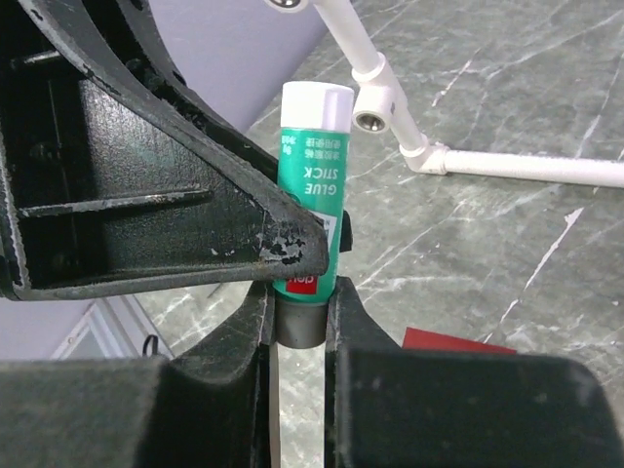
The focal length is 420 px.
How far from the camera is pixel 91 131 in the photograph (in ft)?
0.372

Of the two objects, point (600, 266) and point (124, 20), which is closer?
point (124, 20)

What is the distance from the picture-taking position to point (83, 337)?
70.3 cm

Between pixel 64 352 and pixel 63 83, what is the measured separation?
0.729 metres

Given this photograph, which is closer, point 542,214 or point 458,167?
point 542,214

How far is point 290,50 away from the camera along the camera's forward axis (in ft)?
2.383

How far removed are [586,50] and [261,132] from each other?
46.6 centimetres

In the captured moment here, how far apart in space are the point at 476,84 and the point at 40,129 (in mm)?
534

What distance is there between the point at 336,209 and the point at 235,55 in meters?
0.631

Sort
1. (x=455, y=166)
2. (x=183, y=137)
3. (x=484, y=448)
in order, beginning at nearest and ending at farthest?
(x=484, y=448) < (x=183, y=137) < (x=455, y=166)

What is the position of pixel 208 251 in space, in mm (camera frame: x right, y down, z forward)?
(-27, 5, 113)

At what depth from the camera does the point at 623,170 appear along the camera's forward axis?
0.386 metres

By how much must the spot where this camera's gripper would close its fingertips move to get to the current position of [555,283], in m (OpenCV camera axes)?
(0.233, 0.029, 0.246)

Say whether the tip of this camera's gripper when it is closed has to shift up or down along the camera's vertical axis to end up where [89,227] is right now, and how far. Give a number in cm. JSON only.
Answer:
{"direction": "up", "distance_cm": 2.0}

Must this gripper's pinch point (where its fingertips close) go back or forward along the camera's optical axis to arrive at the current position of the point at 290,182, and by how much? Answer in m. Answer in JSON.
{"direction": "back", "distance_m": 0.034}

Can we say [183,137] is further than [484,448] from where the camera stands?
Yes

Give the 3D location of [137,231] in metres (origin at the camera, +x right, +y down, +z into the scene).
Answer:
(-0.047, -0.001, 0.116)

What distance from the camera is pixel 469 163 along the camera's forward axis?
466 millimetres

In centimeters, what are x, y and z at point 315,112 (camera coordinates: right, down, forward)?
(0.1, -3.2, 11.0)

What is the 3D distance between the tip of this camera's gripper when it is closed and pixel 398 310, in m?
0.332

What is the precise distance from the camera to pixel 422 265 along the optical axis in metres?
0.468

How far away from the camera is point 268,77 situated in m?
0.726

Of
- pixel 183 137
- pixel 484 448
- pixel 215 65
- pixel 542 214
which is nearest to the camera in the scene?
pixel 484 448

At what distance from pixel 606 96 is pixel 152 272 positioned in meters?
0.516

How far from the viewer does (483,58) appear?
0.546m

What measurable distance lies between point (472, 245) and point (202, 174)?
1.305 feet

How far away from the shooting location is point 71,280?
0.388 feet
